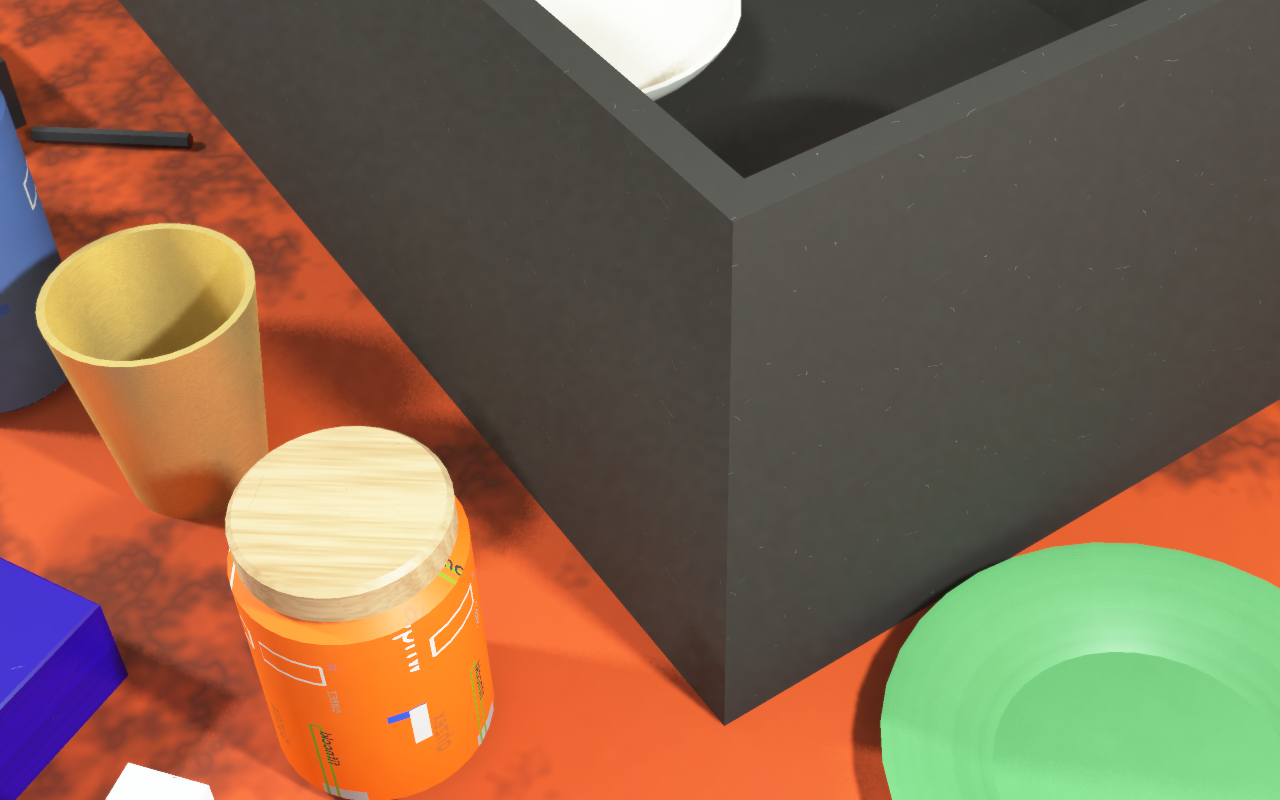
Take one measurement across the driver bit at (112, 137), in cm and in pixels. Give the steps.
Real size ≈ 7.9 cm
Opposite edges: (31, 134), (192, 141)
Apparent size = √((192 − 31)² + (141 − 134)²) = 161 px
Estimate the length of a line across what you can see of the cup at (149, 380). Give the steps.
Real size ≈ 6.9 cm
Opposite edges: (90, 415), (257, 318)
Apparent size = √((257 − 90)² + (415 − 318)²) = 193 px
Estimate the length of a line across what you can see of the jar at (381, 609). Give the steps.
Real size ≈ 7.0 cm
Opposite edges: (245, 631), (478, 595)
Apparent size = √((478 − 245)² + (631 − 595)²) = 236 px
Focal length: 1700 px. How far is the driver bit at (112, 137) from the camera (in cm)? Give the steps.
Distance = focal length × real size ÷ apparent size = 1700 × 7.9 ÷ 161 = 83.4 cm
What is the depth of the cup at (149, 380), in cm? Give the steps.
Distance = focal length × real size ÷ apparent size = 1700 × 6.9 ÷ 193 = 60.8 cm
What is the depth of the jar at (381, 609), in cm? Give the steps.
Distance = focal length × real size ÷ apparent size = 1700 × 7.0 ÷ 236 = 50.4 cm
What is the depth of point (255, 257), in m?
0.756
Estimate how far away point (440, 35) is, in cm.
53.4
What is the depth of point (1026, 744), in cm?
56.3
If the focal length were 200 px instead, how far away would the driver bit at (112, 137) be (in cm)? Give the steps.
Distance = focal length × real size ÷ apparent size = 200 × 7.9 ÷ 161 = 9.8 cm
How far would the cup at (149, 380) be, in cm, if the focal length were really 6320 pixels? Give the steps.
Distance = focal length × real size ÷ apparent size = 6320 × 6.9 ÷ 193 = 225.9 cm
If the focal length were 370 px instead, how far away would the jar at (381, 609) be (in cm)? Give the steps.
Distance = focal length × real size ÷ apparent size = 370 × 7.0 ÷ 236 = 11.0 cm
